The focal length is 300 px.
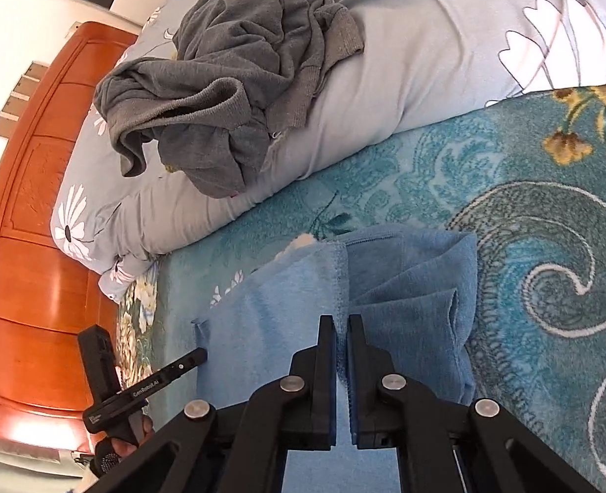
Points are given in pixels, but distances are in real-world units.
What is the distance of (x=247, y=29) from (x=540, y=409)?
33.1 cm

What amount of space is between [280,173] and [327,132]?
0.07m

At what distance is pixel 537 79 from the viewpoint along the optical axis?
12.8 centimetres

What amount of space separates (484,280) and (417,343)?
5.4 centimetres

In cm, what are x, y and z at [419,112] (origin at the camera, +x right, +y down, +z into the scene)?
(7.9, -9.4, 18.7)

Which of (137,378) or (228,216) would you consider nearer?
(228,216)

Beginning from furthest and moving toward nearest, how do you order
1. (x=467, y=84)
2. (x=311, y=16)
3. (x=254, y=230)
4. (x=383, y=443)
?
(x=254, y=230), (x=311, y=16), (x=467, y=84), (x=383, y=443)

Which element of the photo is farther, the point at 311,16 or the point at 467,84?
the point at 311,16

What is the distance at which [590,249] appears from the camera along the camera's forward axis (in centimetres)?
10.6

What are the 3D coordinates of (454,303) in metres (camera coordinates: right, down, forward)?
(0.080, 0.031, 0.146)

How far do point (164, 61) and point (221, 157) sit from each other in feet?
0.32

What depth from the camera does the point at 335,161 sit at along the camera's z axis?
252 millimetres

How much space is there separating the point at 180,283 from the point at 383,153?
0.40 metres

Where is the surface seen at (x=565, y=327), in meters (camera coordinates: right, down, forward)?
(0.135, 0.044, 0.111)

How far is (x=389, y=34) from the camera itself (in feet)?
0.60

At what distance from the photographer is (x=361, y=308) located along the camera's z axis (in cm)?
18.8

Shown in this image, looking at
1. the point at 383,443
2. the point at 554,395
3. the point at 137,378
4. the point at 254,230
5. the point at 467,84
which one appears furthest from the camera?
the point at 137,378

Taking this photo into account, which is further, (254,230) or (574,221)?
(254,230)

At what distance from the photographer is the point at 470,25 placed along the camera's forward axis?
140 mm

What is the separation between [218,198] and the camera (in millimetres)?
339

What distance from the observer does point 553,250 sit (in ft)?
0.41

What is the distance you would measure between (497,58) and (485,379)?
198 mm

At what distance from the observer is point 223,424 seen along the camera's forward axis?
0.07 meters
